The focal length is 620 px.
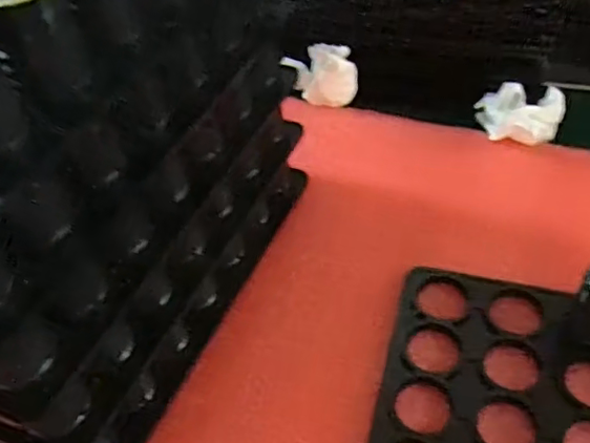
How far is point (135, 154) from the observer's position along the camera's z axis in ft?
0.732

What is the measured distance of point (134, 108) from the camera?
0.216 meters

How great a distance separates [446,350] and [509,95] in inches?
7.08

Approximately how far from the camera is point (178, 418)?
25.9cm

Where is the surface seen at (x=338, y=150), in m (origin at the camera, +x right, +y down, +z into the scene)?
(0.025, -0.041, 0.363)

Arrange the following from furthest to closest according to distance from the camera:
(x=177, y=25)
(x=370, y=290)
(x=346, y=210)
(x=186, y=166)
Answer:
(x=346, y=210)
(x=370, y=290)
(x=186, y=166)
(x=177, y=25)

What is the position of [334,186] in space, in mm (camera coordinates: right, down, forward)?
(22, -19, 343)

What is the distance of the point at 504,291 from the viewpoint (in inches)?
11.12

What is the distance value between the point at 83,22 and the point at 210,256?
124 mm

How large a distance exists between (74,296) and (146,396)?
71 millimetres

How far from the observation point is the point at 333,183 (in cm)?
34.5

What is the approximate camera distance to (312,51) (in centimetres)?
38.3

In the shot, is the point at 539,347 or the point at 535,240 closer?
the point at 539,347

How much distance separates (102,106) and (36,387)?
0.308 ft

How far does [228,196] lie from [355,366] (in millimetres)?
94

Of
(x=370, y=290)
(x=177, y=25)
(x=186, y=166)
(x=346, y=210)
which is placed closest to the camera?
(x=177, y=25)

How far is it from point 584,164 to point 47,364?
28.7 centimetres

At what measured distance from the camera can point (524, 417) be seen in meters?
0.245

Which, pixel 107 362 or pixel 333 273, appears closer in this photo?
pixel 107 362

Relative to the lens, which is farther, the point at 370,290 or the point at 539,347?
the point at 370,290

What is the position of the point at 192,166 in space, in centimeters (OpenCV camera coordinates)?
(-4.2, -2.3, 25.5)

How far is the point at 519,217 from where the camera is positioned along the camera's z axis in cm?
31.8

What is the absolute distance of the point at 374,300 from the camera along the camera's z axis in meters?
0.289
